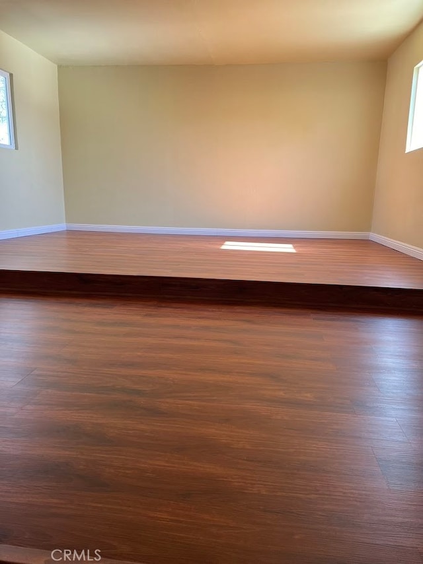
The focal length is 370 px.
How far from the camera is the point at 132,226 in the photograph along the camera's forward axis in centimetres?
592

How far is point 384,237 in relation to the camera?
4.96 metres

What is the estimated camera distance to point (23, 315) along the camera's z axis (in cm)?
232

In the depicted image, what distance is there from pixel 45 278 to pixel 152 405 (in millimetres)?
1944

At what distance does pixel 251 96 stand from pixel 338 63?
1240mm

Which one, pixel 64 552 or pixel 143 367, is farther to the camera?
pixel 143 367

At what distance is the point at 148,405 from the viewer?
1.30 m

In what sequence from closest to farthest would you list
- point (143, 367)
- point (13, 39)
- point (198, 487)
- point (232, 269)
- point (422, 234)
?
point (198, 487) → point (143, 367) → point (232, 269) → point (422, 234) → point (13, 39)

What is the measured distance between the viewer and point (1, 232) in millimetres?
4688

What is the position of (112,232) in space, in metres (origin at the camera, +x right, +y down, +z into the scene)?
(-1.58, -0.79, 5.92)

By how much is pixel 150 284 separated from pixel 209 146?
11.4ft

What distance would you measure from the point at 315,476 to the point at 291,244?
163 inches

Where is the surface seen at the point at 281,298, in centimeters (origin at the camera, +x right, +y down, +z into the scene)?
(50, 12, 266)

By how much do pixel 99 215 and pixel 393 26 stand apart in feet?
15.0

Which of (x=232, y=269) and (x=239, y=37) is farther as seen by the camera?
(x=239, y=37)

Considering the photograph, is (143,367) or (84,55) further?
(84,55)

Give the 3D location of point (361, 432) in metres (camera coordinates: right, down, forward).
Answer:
(0.47, 0.47, 1.17)

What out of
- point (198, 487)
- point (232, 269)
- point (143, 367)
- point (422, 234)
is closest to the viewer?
point (198, 487)

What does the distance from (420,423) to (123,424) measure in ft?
3.18

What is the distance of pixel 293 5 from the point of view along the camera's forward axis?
3578 millimetres

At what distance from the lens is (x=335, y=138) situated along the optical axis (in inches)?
210

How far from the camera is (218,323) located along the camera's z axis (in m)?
2.22

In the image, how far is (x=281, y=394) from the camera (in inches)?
54.9
